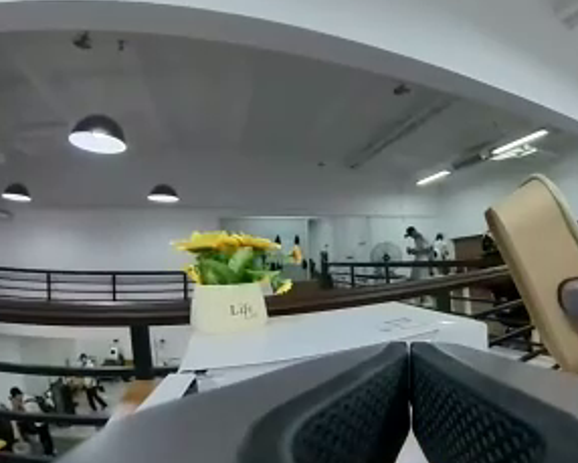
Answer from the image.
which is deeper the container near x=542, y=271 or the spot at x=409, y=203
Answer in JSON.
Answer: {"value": "spot at x=409, y=203"}
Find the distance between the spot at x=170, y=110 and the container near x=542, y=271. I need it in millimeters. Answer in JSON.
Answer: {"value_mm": 4381}
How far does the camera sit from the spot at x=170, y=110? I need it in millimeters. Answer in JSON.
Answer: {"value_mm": 3886}
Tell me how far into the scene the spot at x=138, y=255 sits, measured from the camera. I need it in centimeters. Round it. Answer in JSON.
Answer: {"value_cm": 545}
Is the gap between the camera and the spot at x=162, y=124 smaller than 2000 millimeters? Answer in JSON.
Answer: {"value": false}
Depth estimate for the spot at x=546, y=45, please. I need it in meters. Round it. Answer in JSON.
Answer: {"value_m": 1.63}
